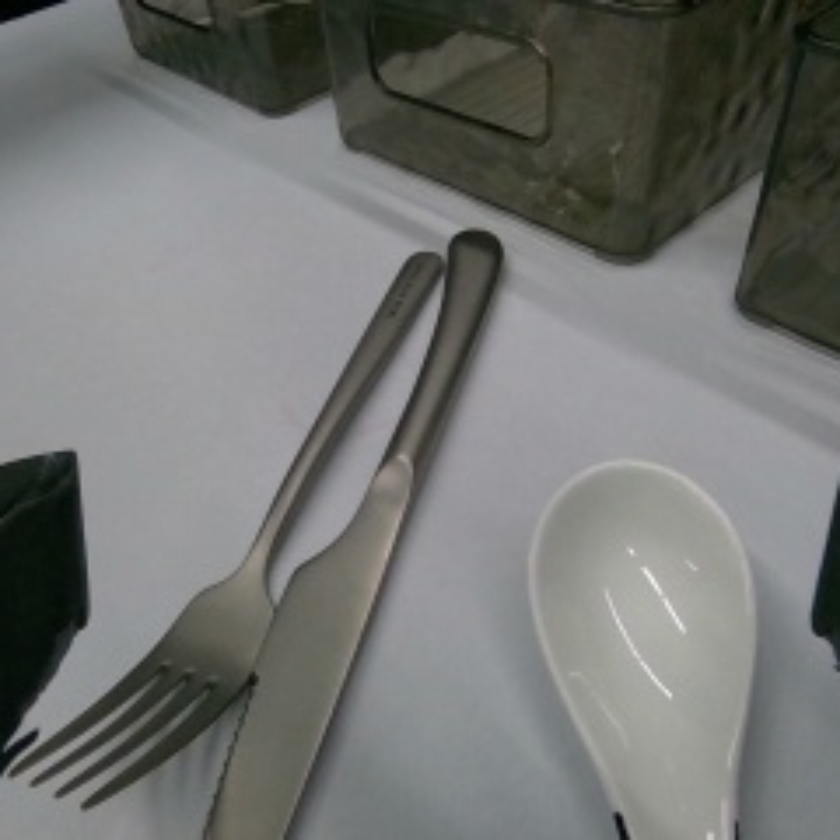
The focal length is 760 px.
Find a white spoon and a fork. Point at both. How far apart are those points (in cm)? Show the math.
White spoon: at (642, 575), depth: about 14.9 cm
Fork: at (187, 680), depth: about 15.8 cm
Difference in the image plane: about 9.4 cm
Depth difference = 15.8 - 14.9 = 0.9 cm
Distance = sqrt(difference in the image plane^2 + depth difference^2) = sqrt(9.4^2 + 0.9^2) = 9.4 cm
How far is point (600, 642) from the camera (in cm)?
14.6
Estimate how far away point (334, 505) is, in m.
0.188
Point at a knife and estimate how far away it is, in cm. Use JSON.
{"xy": [323, 617], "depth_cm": 16.4}
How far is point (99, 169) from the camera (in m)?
0.339
